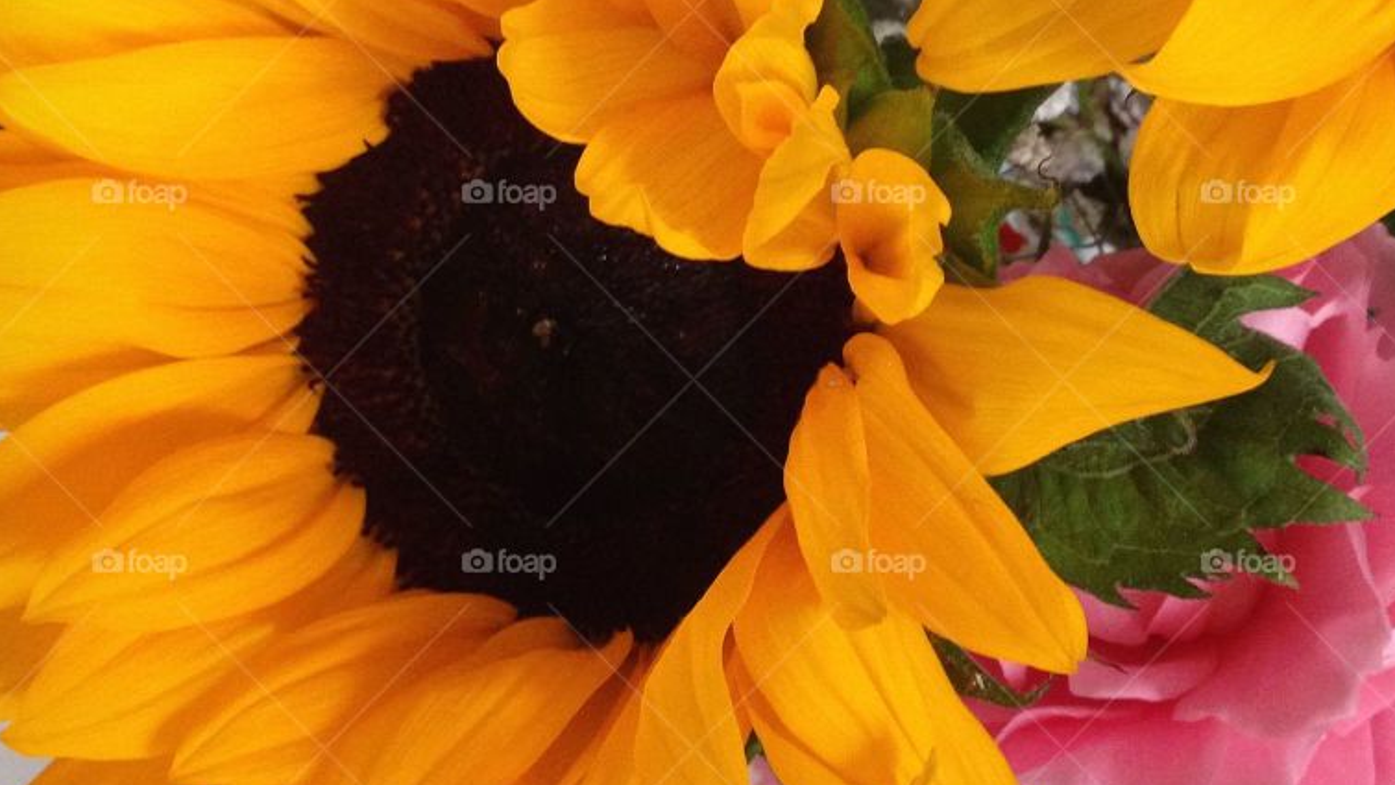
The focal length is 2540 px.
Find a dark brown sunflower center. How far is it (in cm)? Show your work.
Pixel: (544, 372)
Opposite edges: (344, 167), (727, 555)
Size in pixels = √((727 - 344)² + (555 - 167)²) = 545 px
Physical size ≈ 5.7 cm
Depth = focal length × physical size / size in pixels = 2540 × 5.7 / 545 = 26.6 cm
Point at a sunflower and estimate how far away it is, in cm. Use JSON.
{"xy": [479, 366], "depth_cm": 26.8}
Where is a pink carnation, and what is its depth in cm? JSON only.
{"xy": [1281, 776], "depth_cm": 25.0}
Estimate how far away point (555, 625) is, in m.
0.265
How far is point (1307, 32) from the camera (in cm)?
23.4
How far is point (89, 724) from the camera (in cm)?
25.6
